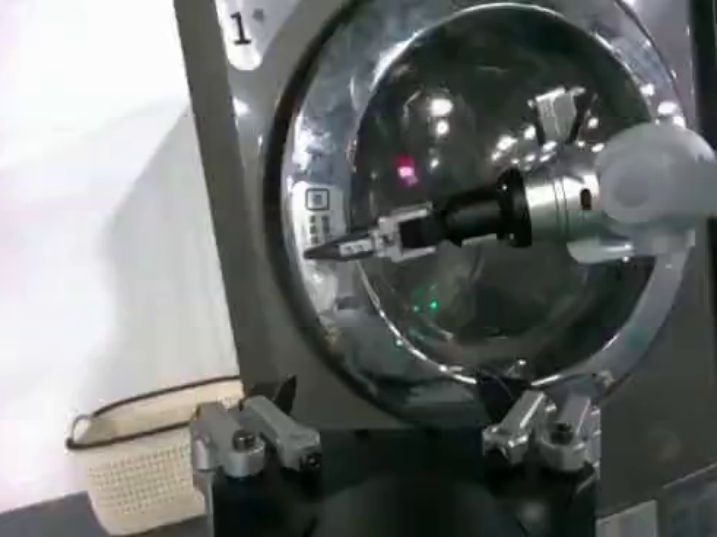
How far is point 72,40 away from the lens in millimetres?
1134

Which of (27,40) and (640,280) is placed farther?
(27,40)

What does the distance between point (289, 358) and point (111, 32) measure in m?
1.04

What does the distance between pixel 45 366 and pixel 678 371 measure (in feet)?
4.20

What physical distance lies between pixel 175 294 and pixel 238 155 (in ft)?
2.65

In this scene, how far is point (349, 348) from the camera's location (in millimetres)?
525

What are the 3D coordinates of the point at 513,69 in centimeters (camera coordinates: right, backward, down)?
(18.5, -57.2, -23.8)

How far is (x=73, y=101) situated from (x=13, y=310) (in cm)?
50.6

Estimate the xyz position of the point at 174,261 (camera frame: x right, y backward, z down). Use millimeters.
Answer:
(-457, -1209, -16)

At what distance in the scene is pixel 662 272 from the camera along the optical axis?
1.921 ft

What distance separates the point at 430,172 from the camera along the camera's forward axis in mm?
568

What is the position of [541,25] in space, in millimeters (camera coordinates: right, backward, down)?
(207, -542, -275)

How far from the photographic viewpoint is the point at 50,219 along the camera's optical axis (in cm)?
113.9

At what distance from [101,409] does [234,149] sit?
3.119ft

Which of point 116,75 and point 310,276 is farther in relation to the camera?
point 116,75

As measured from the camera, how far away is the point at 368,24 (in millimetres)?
507

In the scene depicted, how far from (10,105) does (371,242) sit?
42.33 inches

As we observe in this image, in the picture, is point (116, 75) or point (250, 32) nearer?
point (250, 32)

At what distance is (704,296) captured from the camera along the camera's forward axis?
2.039ft

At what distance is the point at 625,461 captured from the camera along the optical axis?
0.61 m

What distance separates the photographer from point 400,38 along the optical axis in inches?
20.18
